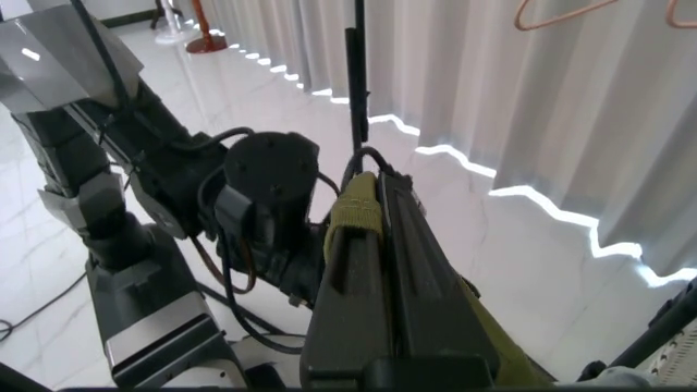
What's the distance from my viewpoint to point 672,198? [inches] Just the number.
37.9

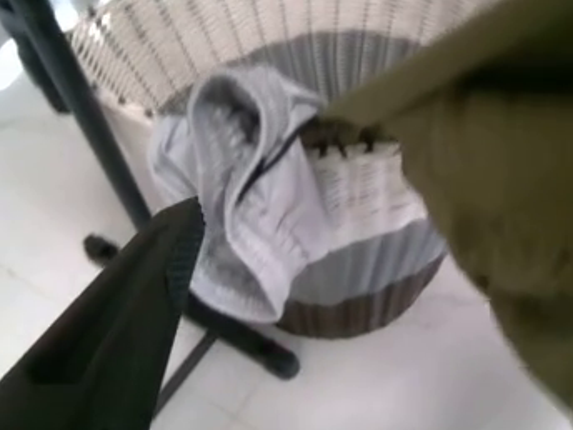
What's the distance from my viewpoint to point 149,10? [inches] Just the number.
24.5

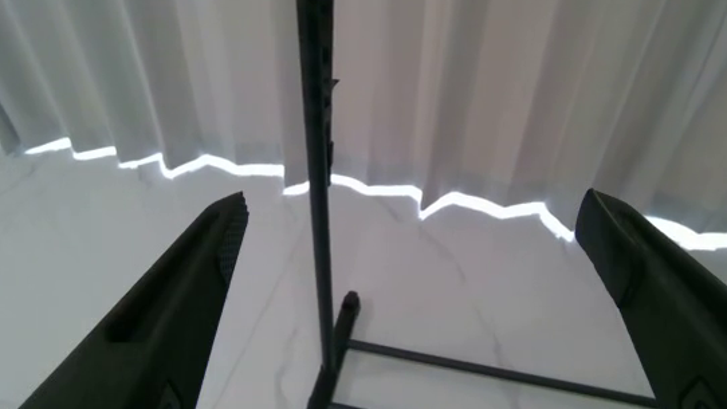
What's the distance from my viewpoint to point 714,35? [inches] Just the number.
35.4

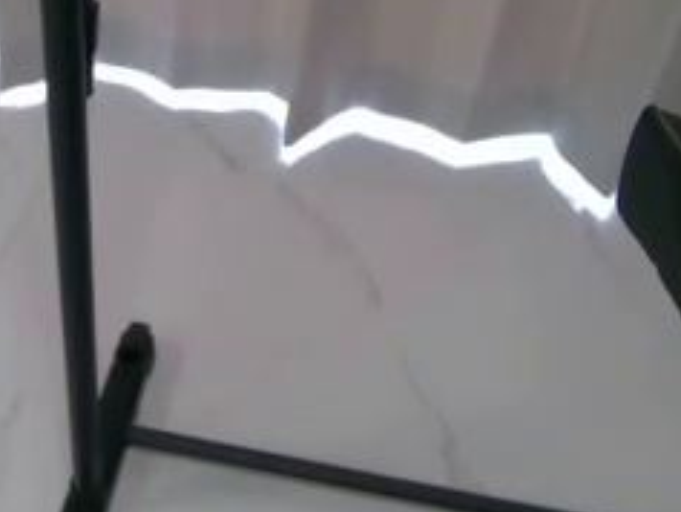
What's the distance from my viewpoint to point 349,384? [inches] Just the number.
39.4

